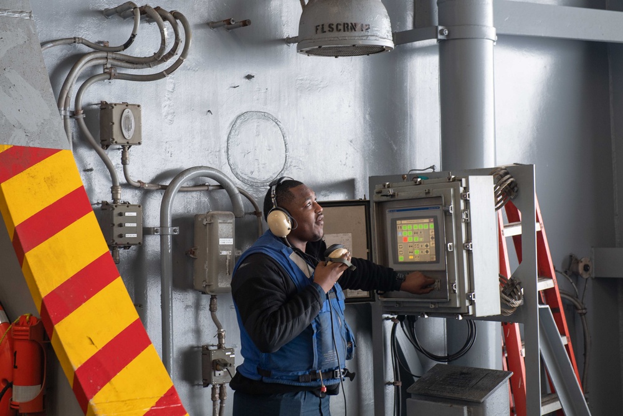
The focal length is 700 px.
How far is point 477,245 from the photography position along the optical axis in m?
3.37

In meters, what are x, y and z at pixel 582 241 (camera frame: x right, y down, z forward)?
(2.25, 0.28, 5.84)

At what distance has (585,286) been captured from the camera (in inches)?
228

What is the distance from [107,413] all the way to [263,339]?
0.79 metres

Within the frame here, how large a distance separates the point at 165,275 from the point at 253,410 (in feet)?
3.54

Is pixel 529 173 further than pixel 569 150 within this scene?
No

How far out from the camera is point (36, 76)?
7.18ft

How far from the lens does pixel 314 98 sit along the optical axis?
4.47 metres

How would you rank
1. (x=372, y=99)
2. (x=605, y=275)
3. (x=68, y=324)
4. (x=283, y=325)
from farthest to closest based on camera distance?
(x=605, y=275)
(x=372, y=99)
(x=283, y=325)
(x=68, y=324)

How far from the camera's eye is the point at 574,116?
19.1 ft

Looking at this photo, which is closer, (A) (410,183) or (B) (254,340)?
(B) (254,340)

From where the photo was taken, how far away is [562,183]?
5.75 m

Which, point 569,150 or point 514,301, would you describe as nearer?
point 514,301

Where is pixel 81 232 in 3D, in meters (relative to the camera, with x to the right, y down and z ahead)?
(-0.68, 0.07, 2.09)

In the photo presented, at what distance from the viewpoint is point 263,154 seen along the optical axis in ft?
13.9

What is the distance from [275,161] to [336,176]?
1.54ft

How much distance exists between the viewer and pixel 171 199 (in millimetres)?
3693

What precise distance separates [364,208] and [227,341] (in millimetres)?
1183

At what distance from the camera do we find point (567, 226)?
575 cm

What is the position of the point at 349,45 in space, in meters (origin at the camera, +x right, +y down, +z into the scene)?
(0.19, -0.83, 3.61)

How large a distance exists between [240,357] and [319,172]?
125cm

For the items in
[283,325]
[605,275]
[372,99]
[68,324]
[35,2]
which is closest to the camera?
[68,324]

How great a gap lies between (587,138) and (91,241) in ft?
16.0
